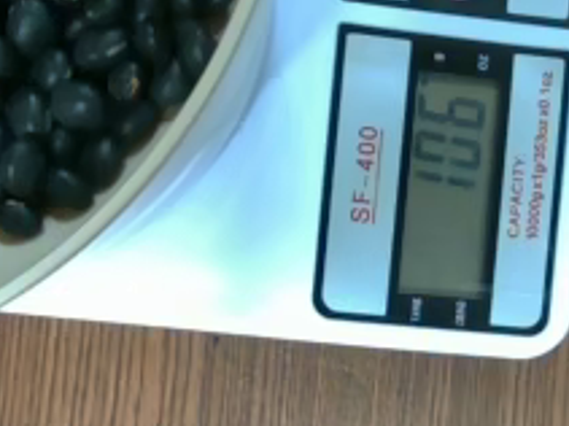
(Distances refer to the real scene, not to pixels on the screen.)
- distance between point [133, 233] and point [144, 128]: 3.0 centimetres
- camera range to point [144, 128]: 18.8 centimetres
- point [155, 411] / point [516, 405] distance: 9.2 centimetres
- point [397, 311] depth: 20.1 centimetres
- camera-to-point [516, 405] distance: 21.2 centimetres
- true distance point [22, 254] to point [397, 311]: 8.1 centimetres
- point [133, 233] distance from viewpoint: 20.7 centimetres
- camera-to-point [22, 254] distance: 18.5 centimetres
